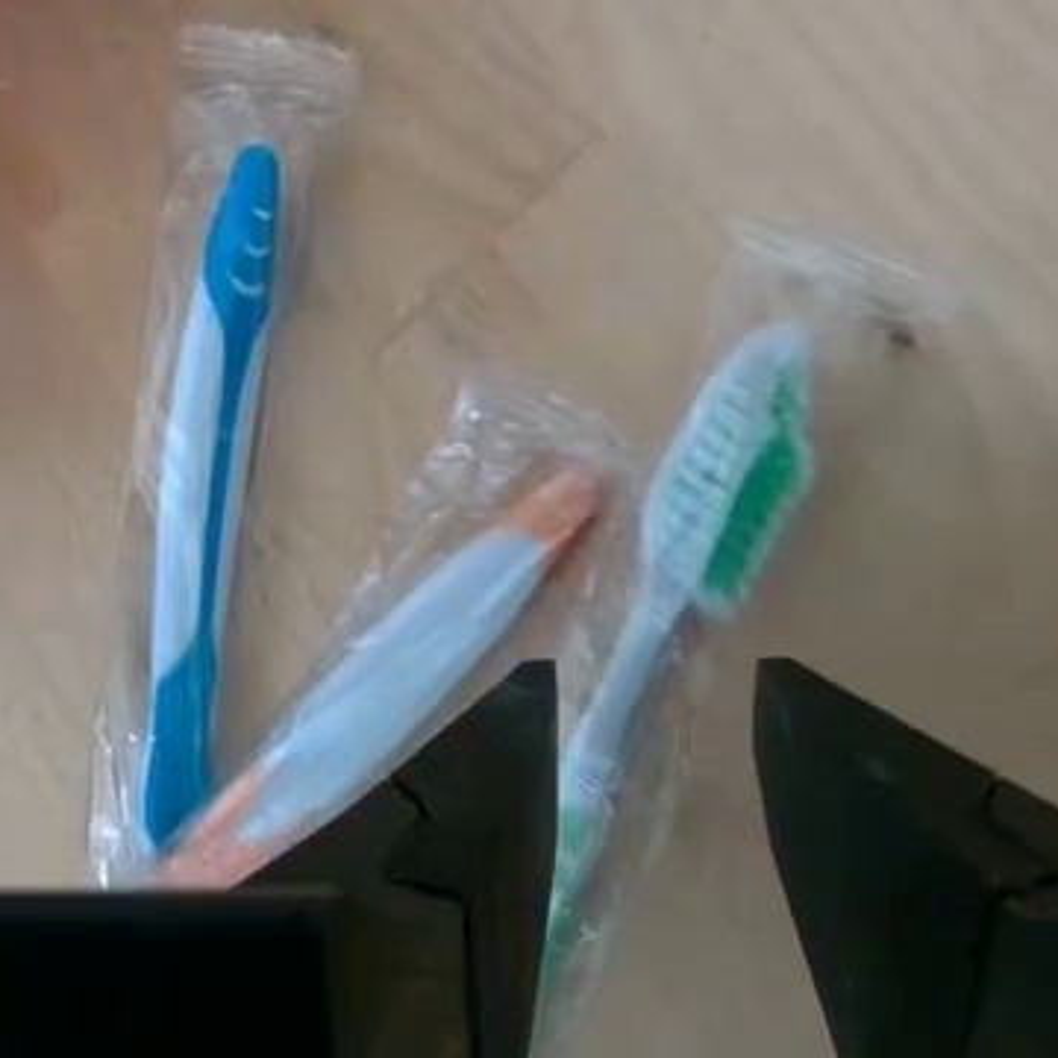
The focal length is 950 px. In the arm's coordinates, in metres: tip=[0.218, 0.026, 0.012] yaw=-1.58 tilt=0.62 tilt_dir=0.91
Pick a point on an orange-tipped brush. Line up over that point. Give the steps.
Orange-tipped brush: pixel (386, 662)
Where the gripper would land: (689, 679)
Error right in the image ≈ -0.045 m
Error up in the image ≈ 0.000 m
Image right, in the arm's axes = (cos(yaw), sin(yaw)) = (cos(-1.58), sin(-1.58)) = (-0.009, -1.000)
Image up, in the arm's axes = (-sin(yaw), cos(yaw)) = (1.000, -0.009)
Move = error right × image right + error up × image up = -0.045 × (-0.009, -1.000) + 0.000 × (1.000, -0.009) = (0.000, 0.045) m
Goal = tip + move = (0.218, 0.026) + (0.000, 0.045) = (0.218, 0.071) m
Distance to move = √(0.000² + 0.045²) = 0.045 m
Lined up to begin with (within 0.02 m)? 0.045 ≥ 0.02, so no
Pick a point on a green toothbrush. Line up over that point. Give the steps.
Green toothbrush: pixel (733, 483)
Where the gripper would land: (689, 679)
Error right in the image ≈ 0.008 m
Error up in the image ≈ 0.024 m
Image right, in the arm's axes = (cos(yaw), sin(yaw)) = (cos(-1.58), sin(-1.58)) = (-0.009, -1.000)
Image up, in the arm's axes = (-sin(yaw), cos(yaw)) = (1.000, -0.009)
Move = error right × image right + error up × image up = 0.008 × (-0.009, -1.000) + 0.024 × (1.000, -0.009) = (0.024, -0.008) m
Goal = tip + move = (0.218, 0.026) + (0.024, -0.008) = (0.242, 0.018) m
Distance to move = √(0.024² + (-0.008)²) = 0.025 m
Lined up to begin with (within 0.02 m)? 0.025 ≥ 0.02, so no
